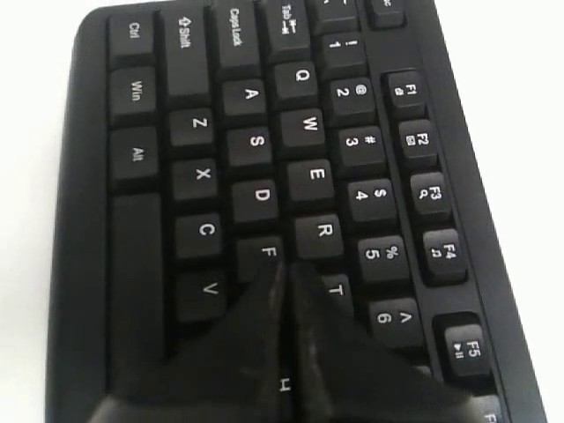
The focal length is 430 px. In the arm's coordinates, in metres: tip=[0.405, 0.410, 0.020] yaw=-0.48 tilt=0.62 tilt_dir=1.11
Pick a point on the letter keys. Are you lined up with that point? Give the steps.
Letter keys: at (256, 195)
Spot straight below the gripper: (285, 315)
Offset right in the picture ≈ -0.010 m
Offset up in the picture ≈ 0.037 m
Picture right, in the arm's axes = (cos(yaw), sin(yaw)) = (cos(-0.48), sin(-0.48)) = (0.887, -0.462)
Picture up, in the arm's axes = (-sin(yaw), cos(yaw)) = (0.462, 0.887)
Move = offset right × picture right + offset up × picture up = -0.010 × (0.887, -0.462) + 0.037 × (0.462, 0.887) = (0.008, 0.037) m
Target = tip + move = (0.405, 0.410) + (0.008, 0.037) = (0.413, 0.447) m
Distance to move = √(0.008² + 0.037²) = 0.038 m
Lined up (within 0.02 m)? 0.038 ≥ 0.02, so no
